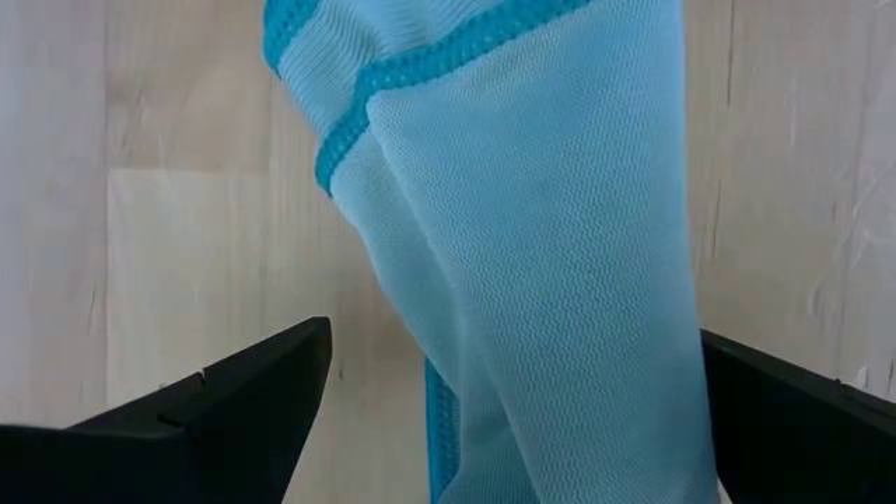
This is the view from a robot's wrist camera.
* **range to the pale blue towel at pixel (532, 252) from gripper tips:** 0.034 m
